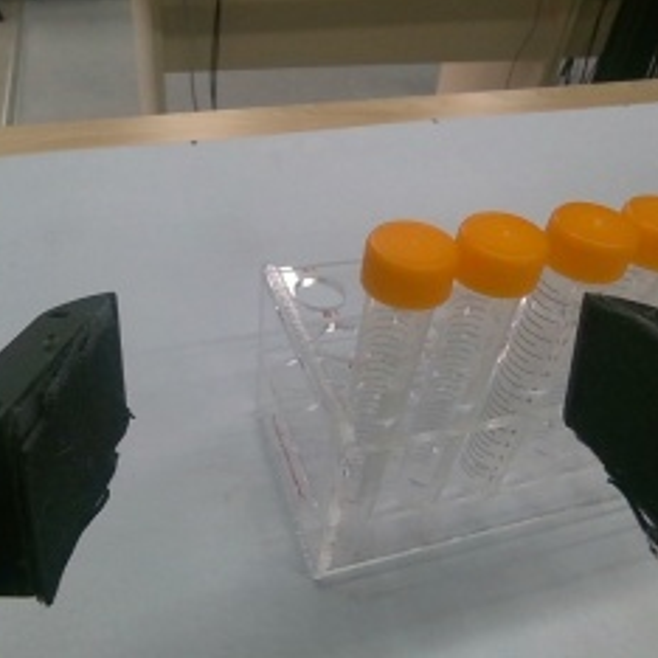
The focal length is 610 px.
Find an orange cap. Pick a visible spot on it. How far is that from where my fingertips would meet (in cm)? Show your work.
Where the fingertips would meet: pixel (338, 331), depth ~ 11.2 cm
Orange cap: pixel (409, 257), depth ~ 13.3 cm
Ahead = object depth - fingertip depth = 13.3 - 11.2 = 2.1 cm
Right of the fingertips ~ 1.7 cm
Down from the fingertips ~ -1.6 cm
Distance = sqrt(ahead**2 + right**2 + down**2) = sqrt(2.1**2 + 1.7**2 + (-1.6)**2) = 3.1 cm
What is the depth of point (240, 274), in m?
0.326
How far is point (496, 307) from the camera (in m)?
0.145
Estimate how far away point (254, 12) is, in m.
1.502
